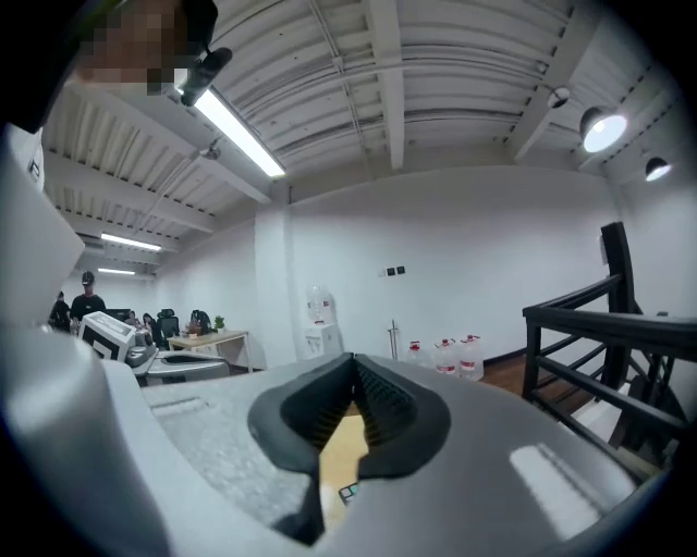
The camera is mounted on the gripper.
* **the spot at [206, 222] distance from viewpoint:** 220 cm
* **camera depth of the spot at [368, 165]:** 192 cm
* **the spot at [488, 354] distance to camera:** 150 cm
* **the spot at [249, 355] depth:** 203 cm
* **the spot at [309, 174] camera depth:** 208 cm
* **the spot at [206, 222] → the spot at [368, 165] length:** 282 cm
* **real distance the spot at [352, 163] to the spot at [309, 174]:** 62 cm
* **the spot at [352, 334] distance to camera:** 188 cm
